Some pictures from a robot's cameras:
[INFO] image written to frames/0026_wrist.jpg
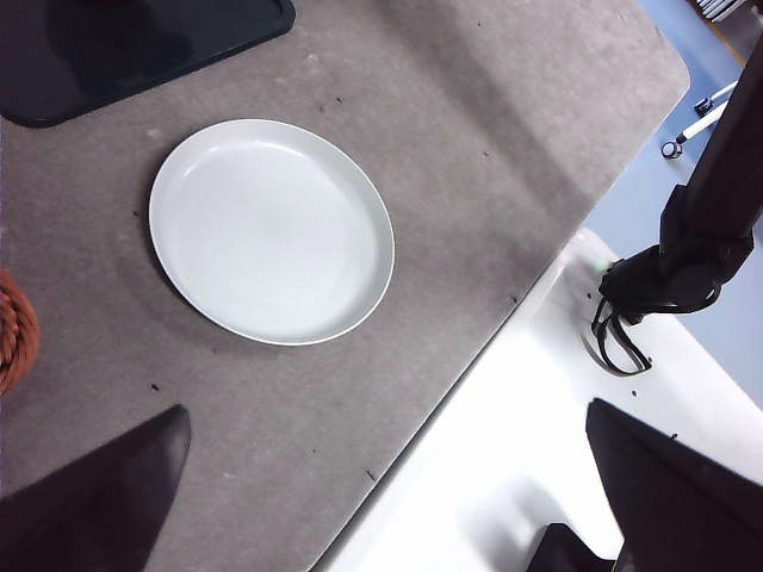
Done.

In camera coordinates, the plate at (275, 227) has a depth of 423 mm.
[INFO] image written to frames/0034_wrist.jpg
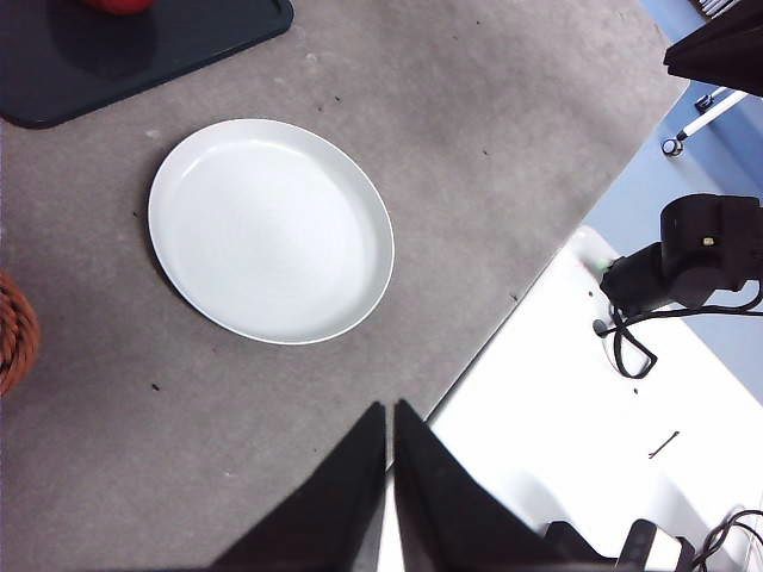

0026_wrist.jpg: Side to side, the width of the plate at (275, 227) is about 188 mm.
